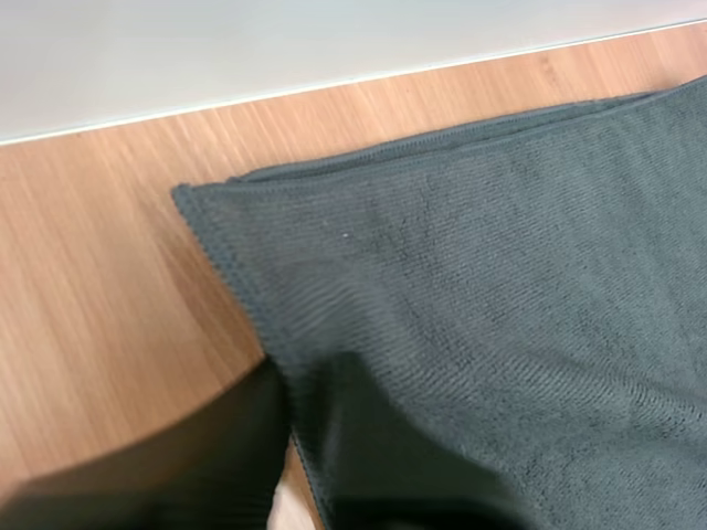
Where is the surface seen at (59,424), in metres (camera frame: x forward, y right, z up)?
(0.114, -0.081, -0.043)

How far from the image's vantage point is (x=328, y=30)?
15.9cm

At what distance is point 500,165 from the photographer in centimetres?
19.7

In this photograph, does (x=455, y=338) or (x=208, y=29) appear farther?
(x=455, y=338)

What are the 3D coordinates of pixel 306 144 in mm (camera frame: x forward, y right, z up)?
(163, -21, 45)

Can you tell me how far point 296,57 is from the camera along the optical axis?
0.510 ft

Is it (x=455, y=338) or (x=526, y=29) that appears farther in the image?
(x=526, y=29)

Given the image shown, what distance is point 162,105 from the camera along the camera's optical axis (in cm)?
13.7

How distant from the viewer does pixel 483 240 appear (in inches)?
7.27

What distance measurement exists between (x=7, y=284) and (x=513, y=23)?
0.232 m

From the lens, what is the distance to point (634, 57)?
285mm

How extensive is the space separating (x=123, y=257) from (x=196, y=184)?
32 mm

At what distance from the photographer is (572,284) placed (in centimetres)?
20.2

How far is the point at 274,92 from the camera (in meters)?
0.158

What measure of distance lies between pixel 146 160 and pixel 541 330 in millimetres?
168

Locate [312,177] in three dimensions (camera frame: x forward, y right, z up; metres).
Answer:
(0.156, -0.018, 0.031)

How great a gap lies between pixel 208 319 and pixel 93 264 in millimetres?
36

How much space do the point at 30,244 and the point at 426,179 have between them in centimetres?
13.5

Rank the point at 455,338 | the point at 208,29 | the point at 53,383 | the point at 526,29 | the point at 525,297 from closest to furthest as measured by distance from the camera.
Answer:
the point at 53,383 → the point at 208,29 → the point at 455,338 → the point at 525,297 → the point at 526,29

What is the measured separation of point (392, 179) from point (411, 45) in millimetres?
63

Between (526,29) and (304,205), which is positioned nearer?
(304,205)

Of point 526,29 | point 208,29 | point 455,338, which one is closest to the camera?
point 208,29

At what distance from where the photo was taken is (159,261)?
5.21 inches
